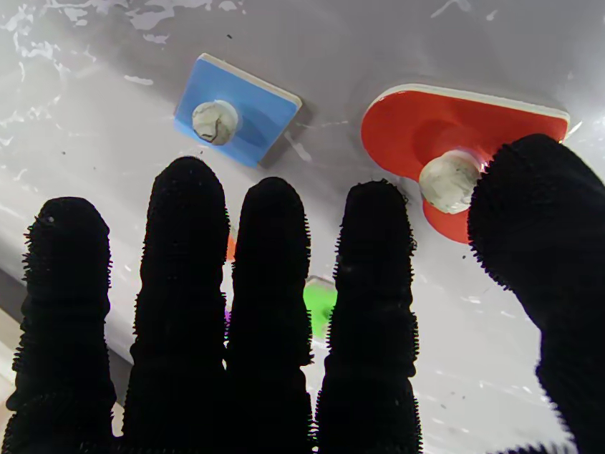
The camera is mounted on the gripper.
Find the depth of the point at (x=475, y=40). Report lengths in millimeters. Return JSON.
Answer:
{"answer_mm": 83}
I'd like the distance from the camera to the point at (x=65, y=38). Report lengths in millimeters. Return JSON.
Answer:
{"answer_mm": 132}
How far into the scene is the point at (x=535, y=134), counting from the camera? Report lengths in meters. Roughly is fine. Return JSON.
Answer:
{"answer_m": 0.08}
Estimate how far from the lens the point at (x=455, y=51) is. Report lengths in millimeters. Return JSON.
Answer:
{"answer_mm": 86}
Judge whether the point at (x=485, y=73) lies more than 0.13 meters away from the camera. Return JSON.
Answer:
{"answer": false}
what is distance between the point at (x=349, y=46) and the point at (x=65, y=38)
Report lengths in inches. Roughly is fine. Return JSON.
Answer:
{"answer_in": 4}
